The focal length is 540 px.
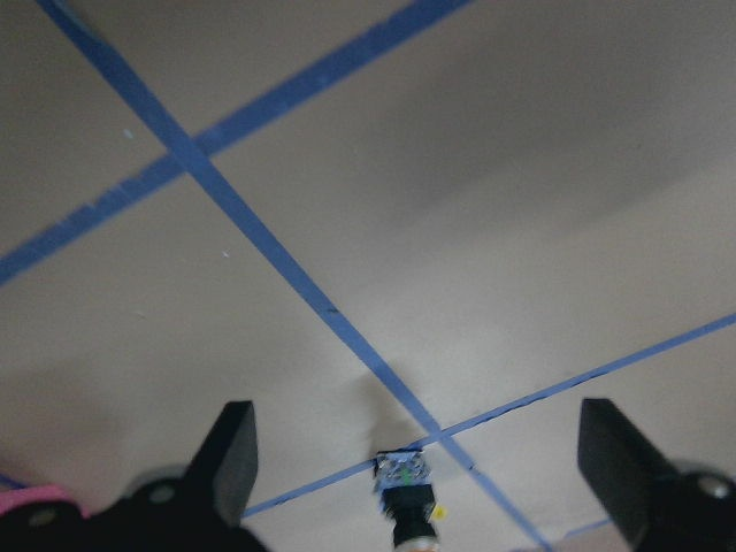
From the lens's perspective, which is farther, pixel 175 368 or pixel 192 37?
pixel 175 368

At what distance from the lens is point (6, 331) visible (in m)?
0.241

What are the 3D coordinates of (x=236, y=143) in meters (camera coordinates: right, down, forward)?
(-0.049, -0.046, 0.188)

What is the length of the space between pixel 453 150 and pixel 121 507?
0.156 metres

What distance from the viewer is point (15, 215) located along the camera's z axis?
0.199 meters

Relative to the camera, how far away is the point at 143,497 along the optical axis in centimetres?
9.6

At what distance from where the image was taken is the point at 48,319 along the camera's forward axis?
9.40 inches

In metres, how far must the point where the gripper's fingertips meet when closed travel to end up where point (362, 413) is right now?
0.174

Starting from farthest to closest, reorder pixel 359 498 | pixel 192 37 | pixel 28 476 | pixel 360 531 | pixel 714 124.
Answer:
pixel 360 531
pixel 359 498
pixel 28 476
pixel 714 124
pixel 192 37

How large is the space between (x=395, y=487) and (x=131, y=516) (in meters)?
0.321

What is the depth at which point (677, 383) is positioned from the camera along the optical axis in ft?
1.142

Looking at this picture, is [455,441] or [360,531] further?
[360,531]

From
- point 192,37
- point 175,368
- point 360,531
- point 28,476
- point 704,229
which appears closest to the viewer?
point 192,37

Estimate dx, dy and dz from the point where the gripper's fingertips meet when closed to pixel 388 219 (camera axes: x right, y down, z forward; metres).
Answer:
(-0.007, -0.061, 0.062)

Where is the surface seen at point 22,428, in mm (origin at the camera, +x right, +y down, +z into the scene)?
(-195, 84, 294)

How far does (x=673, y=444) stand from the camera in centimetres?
41.6

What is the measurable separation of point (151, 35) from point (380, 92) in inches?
2.84

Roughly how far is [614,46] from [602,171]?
5.3 cm

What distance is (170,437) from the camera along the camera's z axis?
0.318 meters

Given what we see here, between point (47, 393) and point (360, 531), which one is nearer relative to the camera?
point (47, 393)

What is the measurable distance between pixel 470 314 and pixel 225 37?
17.0cm

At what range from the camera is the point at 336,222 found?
21.9 centimetres

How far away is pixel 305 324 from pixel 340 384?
56 mm

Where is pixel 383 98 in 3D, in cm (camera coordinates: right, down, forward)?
(0.2, -6.0, 18.3)

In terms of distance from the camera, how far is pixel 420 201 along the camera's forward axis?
0.217 meters

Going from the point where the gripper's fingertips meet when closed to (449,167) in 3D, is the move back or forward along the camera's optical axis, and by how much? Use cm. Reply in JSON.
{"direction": "forward", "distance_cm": 4.7}

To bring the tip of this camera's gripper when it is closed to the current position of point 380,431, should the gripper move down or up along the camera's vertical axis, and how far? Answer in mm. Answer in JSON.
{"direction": "down", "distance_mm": 62}
